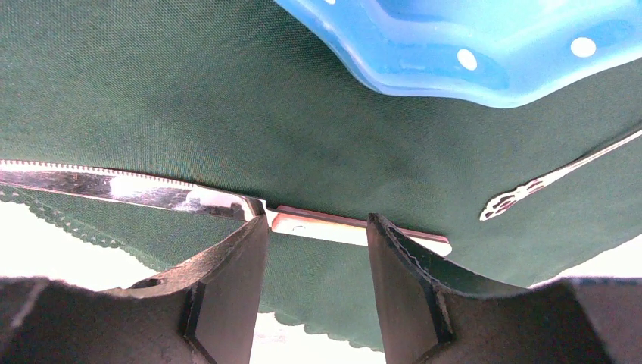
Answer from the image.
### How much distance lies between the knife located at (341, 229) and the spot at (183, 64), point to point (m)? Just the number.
0.106

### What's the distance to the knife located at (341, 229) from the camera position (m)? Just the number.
0.168

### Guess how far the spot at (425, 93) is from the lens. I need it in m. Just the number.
0.099

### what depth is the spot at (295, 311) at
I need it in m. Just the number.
0.230

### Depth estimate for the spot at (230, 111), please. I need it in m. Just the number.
0.111

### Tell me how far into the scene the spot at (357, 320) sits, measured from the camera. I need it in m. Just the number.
0.271

